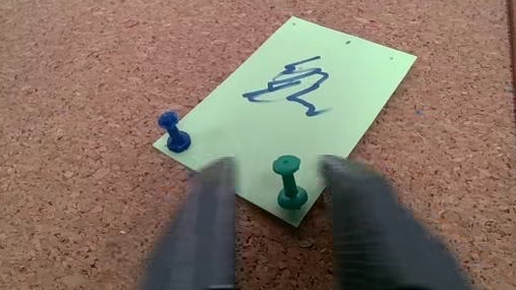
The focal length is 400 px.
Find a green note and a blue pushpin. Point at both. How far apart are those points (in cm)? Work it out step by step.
Green note: pixel (303, 98), depth ≈ 13.0 cm
Blue pushpin: pixel (179, 140), depth ≈ 12.1 cm
Offset in the image plane ≈ 4.2 cm
Depth offset = 13.0 - 12.1 = 0.9 cm
Total distance = √(offset in the image plane² + depth offset²) = √(4.2² + 0.9²) = 4.3 cm
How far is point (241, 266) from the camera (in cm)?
9.8
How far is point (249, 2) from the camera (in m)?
0.167
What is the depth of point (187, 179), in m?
0.116
